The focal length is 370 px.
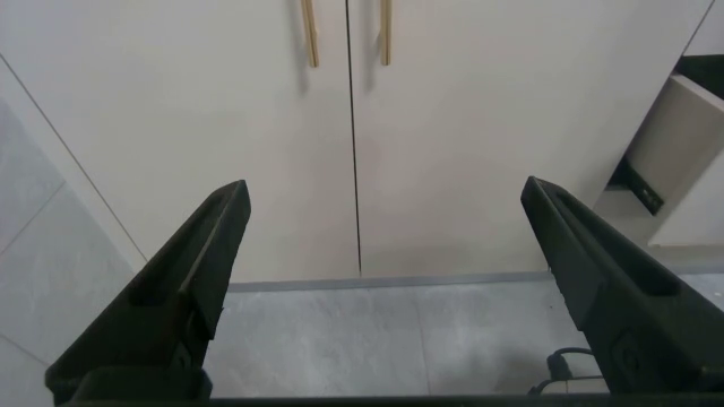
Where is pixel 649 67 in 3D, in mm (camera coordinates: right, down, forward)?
(377, -184, 481)

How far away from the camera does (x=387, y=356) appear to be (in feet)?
2.537

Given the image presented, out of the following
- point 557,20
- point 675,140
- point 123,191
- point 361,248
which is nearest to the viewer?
point 557,20

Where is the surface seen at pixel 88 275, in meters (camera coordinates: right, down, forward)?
(-0.450, 0.111, 0.609)

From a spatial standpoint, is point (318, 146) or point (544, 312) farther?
point (544, 312)

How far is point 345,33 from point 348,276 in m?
0.487

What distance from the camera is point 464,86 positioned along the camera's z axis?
0.489 m

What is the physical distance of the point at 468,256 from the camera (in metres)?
0.748

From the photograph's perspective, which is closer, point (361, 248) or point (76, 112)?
point (76, 112)

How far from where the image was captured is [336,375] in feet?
2.442

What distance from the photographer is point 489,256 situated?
75.1cm

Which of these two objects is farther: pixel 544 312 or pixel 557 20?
pixel 544 312

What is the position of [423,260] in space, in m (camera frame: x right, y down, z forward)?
(0.126, 0.106, 0.751)

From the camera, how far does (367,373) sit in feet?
2.455

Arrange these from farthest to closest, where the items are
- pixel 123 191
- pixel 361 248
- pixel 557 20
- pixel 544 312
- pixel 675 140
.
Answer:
pixel 544 312 > pixel 361 248 > pixel 123 191 > pixel 675 140 > pixel 557 20

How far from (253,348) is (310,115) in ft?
1.738

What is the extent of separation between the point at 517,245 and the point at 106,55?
28.46 inches

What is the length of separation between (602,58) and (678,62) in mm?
129

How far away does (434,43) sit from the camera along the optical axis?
1.469 feet

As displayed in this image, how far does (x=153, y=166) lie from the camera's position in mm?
555

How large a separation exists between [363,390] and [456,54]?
61.8 cm

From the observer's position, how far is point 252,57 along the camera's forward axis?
0.449 m

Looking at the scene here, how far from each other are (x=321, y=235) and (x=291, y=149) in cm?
19.6
